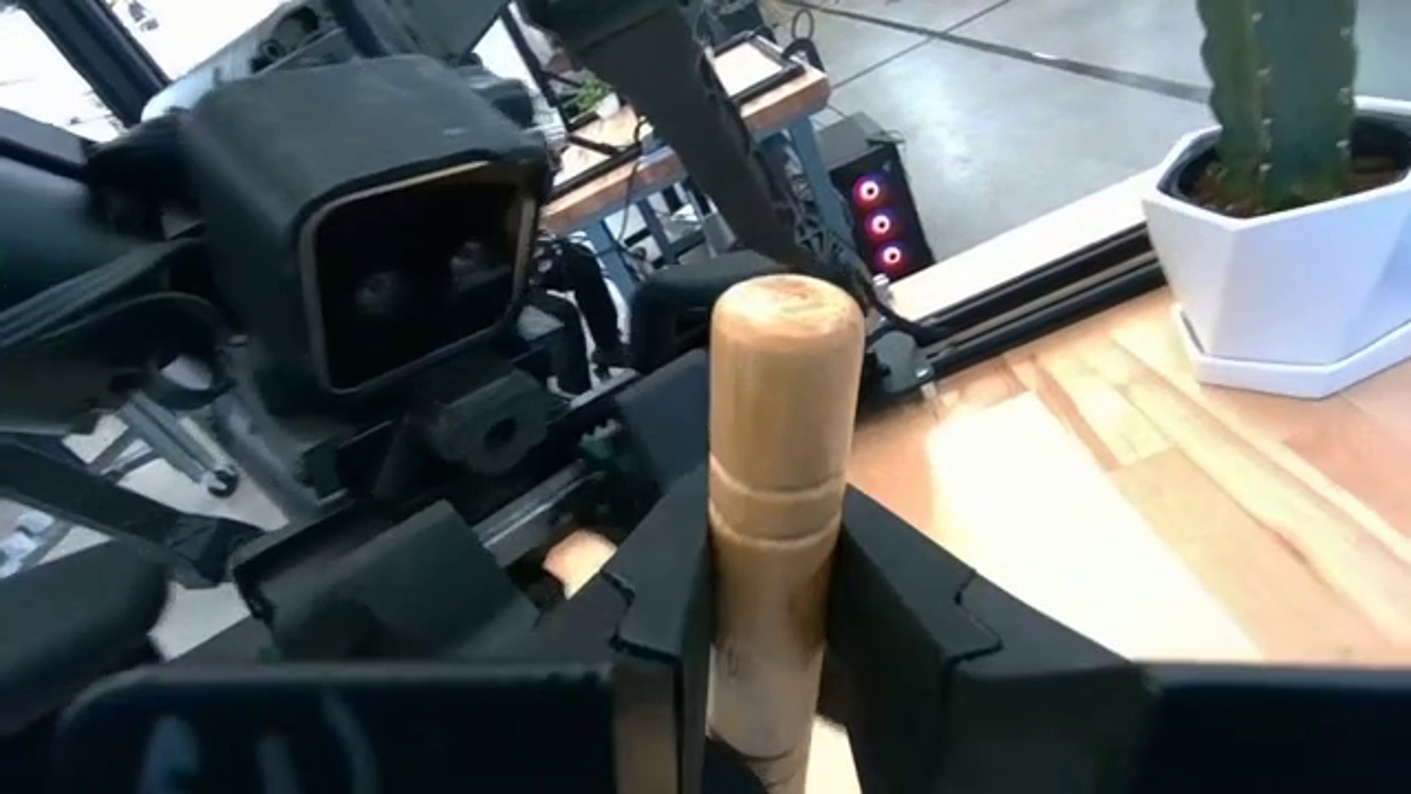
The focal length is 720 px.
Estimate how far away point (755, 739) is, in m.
0.10
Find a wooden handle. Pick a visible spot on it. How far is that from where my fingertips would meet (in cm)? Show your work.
Where the fingertips would meet: pixel (771, 514), depth ≈ 10.9 cm
Wooden handle: pixel (785, 323), depth ≈ 7.3 cm
Forward = object depth - fingertip depth = 7.3 - 10.9 = -3.6 cm
Right of the fingertips ≈ -0.2 cm
Down from the fingertips ≈ -2.6 cm
Straight-line distance = √(forward² + right² + down²) = √((-3.6)² + (-0.2)² + (-2.6)²) = 4.4 cm
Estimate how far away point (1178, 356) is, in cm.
51.7
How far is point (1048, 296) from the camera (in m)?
0.62
